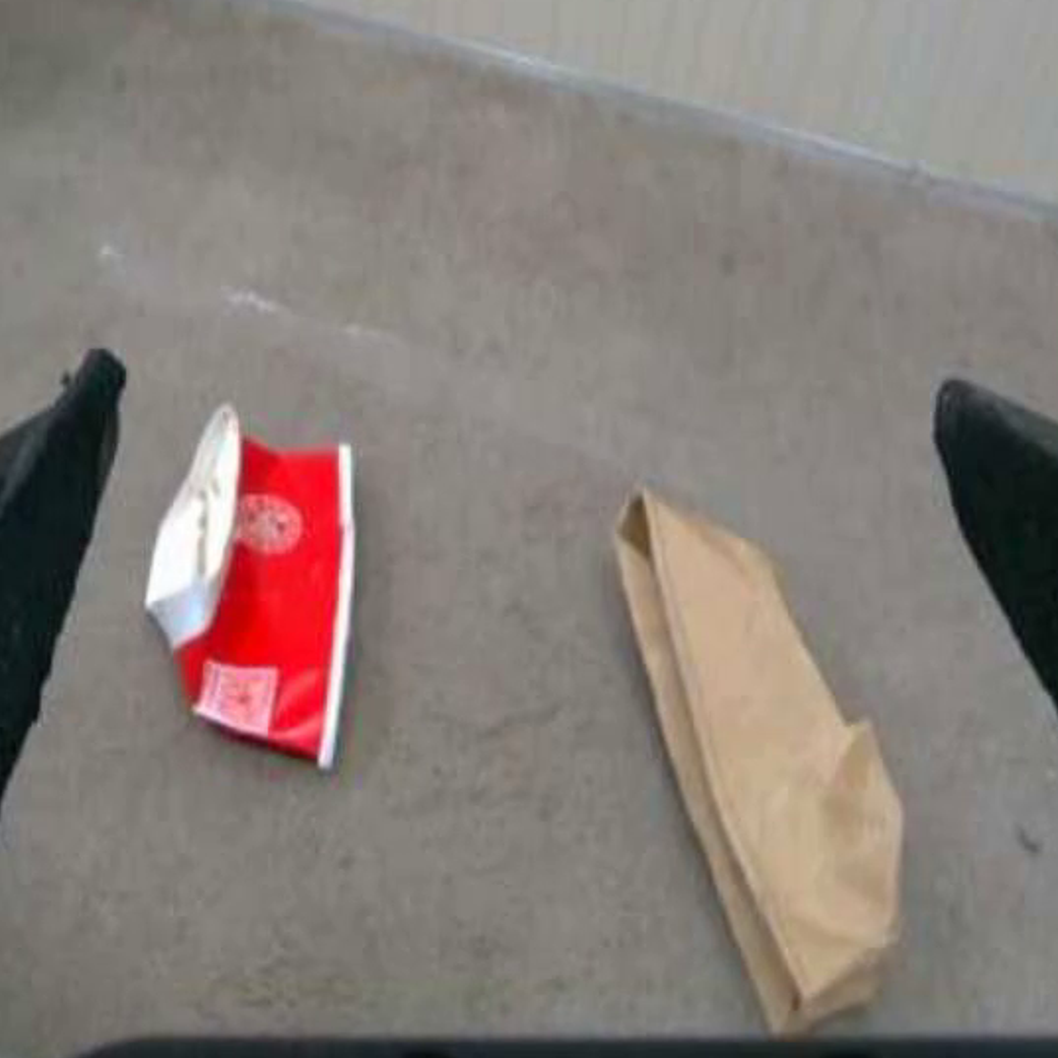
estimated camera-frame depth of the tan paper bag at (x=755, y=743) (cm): 43.9
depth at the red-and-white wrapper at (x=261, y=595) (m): 0.492
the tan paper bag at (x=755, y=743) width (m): 0.079
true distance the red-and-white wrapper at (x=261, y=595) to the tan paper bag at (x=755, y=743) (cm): 24.7
